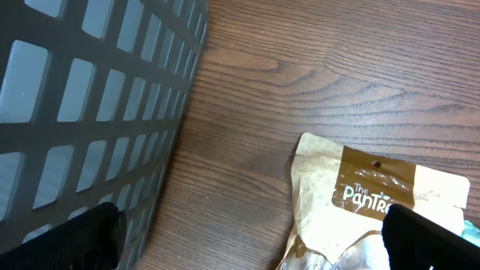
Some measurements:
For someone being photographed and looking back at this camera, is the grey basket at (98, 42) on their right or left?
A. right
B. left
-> A.
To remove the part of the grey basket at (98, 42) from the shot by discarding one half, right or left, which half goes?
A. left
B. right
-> A.
